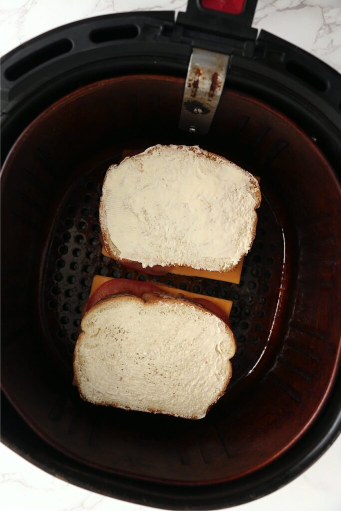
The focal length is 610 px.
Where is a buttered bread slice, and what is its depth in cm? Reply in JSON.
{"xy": [179, 209], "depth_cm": 43.9}
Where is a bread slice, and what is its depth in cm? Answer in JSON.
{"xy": [153, 356], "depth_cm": 44.6}
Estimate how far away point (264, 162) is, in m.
0.469
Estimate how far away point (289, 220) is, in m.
0.486
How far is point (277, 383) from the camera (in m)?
0.465
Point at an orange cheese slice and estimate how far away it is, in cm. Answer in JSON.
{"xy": [204, 273], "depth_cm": 46.3}
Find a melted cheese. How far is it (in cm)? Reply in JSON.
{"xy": [170, 291], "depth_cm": 46.2}
